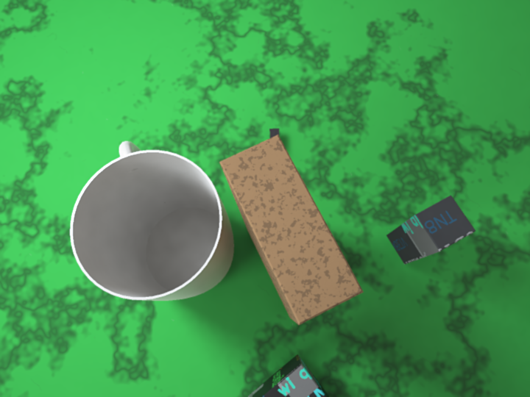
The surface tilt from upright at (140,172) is 1 deg.
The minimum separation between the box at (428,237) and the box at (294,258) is 3.2 in.
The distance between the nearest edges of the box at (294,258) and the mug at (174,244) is 0.4 in.
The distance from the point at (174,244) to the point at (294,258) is 8.6 in.
